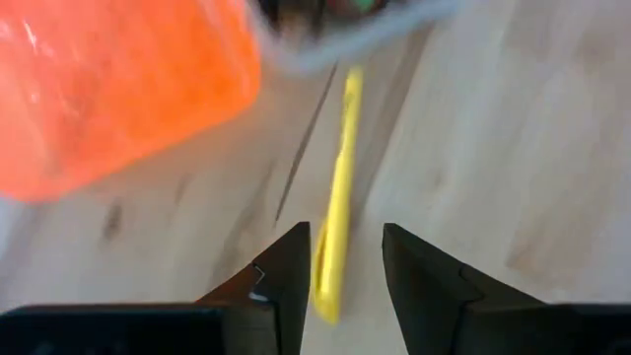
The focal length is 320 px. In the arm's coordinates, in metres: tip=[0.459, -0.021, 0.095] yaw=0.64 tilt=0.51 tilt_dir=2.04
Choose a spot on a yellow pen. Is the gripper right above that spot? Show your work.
Yellow pen: at (338, 197)
Going straight down, the gripper lands at: (324, 233)
Gap right in the picture: about 0.009 m
Gap up in the picture: about 0.020 m
Picture right, in the arm's axes = (cos(yaw), sin(yaw)) = (cos(0.64), sin(0.64)) = (0.802, 0.597)
Picture up, in the arm's axes = (-sin(yaw), cos(yaw)) = (-0.597, 0.802)
Move = gap right * picture right + gap up * picture up = 0.009 * (0.802, 0.597) + 0.020 * (-0.597, 0.802) = (-0.005, 0.021) m
New position = tip + move = (0.459, -0.021) + (-0.005, 0.021) = (0.454, 0.000) m
Length of the move = sqrt((-0.005)^2 + 0.021^2) = 0.022 m
Lined up (within 0.02 m)? 0.022 >= 0.02, so no
